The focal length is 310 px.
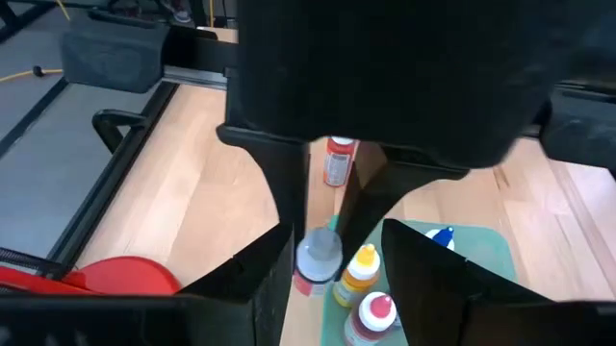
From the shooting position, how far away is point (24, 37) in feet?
7.40

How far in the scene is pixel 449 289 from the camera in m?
0.06

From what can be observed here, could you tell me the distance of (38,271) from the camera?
0.794ft

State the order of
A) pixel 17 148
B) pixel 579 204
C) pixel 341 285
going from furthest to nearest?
1. pixel 17 148
2. pixel 579 204
3. pixel 341 285

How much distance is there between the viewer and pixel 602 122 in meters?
0.09

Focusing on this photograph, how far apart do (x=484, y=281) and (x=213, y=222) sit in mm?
369

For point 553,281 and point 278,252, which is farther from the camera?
point 553,281

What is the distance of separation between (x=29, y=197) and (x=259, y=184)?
5.093 feet

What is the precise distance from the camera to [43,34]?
229.2 cm

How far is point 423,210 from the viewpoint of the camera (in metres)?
0.42

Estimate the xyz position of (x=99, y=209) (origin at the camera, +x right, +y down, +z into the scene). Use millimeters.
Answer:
(-266, 41, 389)

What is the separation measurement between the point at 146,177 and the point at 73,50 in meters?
0.37

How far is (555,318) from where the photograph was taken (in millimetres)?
39

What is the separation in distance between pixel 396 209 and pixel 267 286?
0.38m

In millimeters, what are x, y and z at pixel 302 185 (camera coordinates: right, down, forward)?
(-3, 3, 122)

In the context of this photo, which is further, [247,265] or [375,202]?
[375,202]

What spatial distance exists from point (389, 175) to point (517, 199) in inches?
16.65

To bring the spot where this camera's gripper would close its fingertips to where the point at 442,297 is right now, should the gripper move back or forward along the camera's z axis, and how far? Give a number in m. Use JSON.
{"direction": "back", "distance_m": 0.045}

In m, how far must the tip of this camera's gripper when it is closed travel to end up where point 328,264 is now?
0.02

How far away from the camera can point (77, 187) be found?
1.45m

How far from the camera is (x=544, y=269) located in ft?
1.23

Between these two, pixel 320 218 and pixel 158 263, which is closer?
pixel 158 263

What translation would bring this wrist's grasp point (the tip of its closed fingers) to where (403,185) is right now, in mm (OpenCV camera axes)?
(24, -15, 4)

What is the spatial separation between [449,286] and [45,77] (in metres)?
2.65

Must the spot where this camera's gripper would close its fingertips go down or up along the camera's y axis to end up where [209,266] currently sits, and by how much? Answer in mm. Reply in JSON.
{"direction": "down", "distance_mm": 85}

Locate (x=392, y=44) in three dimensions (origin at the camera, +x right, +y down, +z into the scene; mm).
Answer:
(10, -17, 39)

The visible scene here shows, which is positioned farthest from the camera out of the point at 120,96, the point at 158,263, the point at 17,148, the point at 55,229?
the point at 120,96
